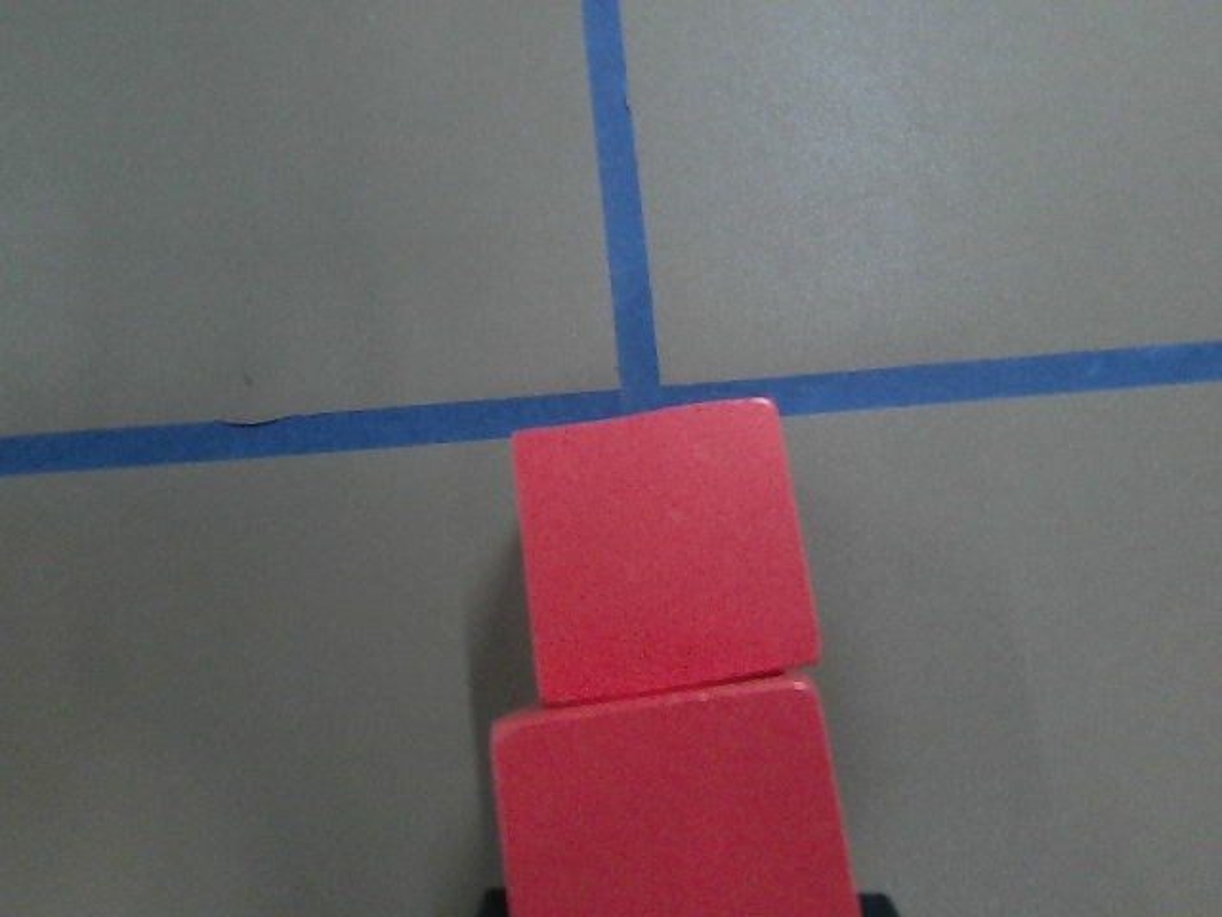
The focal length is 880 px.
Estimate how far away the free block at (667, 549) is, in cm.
15.8
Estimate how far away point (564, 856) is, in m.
0.136
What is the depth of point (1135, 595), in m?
0.203
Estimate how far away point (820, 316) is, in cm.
21.9
